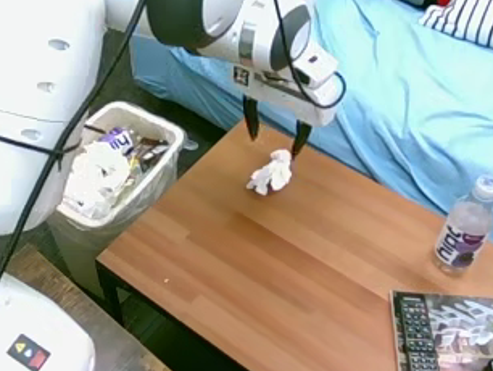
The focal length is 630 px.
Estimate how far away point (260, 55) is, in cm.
84.3
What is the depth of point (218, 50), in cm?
87.2
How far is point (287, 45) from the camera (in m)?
0.83
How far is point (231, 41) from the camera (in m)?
0.85
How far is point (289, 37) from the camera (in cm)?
83.1
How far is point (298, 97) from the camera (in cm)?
98.9
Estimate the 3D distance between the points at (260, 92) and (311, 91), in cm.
11.5
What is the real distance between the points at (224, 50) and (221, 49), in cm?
0.5
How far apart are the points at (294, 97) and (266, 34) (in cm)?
19.3
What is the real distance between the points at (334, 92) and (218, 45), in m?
0.22
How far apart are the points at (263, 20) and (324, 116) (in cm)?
21.6
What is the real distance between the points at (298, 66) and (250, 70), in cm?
11.7
